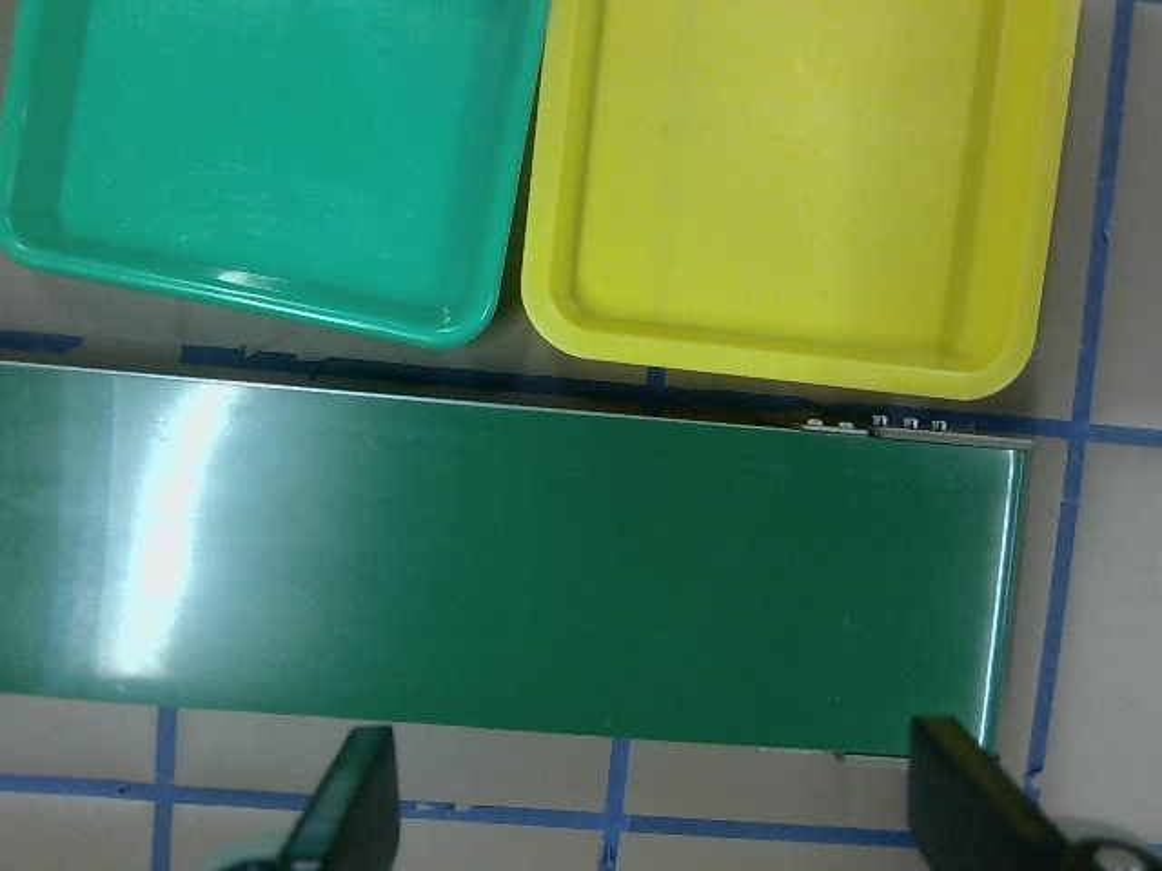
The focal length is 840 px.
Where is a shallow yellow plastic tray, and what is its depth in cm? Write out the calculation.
Pixel: (788, 189)
Edge pixels: (536, 151), (1051, 203)
Apparent size = √((1051 − 536)² + (203 − 151)²) = 518 px
Real size ≈ 25.9 cm
Distance from the camera = focal length × real size / apparent size = 840 × 25.9 / 518 = 42.0 cm
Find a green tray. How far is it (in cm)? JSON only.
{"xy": [309, 162], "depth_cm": 43.0}
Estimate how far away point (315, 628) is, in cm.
38.2
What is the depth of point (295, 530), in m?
0.38
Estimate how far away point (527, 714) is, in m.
0.39
